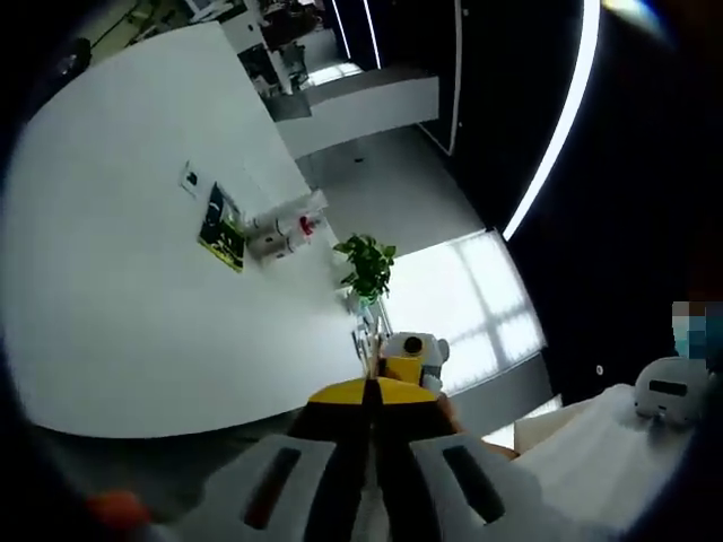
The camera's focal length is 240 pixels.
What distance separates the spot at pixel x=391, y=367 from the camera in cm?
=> 16.4 cm
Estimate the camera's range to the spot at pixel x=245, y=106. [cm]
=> 59.7 cm
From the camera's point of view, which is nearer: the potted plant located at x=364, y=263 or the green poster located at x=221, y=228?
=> The green poster
